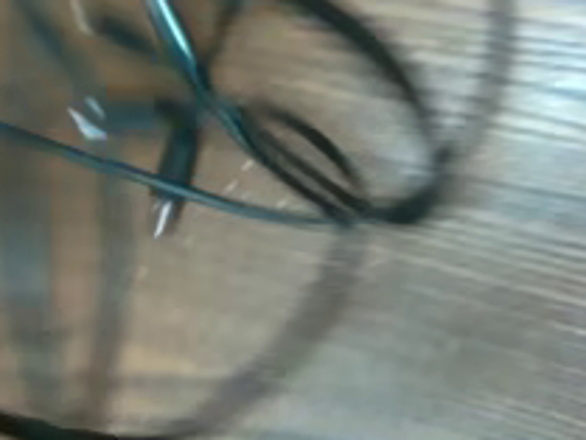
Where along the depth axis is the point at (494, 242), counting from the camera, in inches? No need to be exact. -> 13 inches, roughly.
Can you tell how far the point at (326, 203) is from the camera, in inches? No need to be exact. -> The point at (326, 203) sits about 13 inches away.
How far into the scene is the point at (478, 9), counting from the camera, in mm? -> Around 320 millimetres.
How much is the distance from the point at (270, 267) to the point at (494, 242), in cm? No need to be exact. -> About 8 centimetres apart.
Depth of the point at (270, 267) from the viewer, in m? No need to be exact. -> Somewhere near 0.35 metres.
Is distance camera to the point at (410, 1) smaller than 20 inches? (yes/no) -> yes
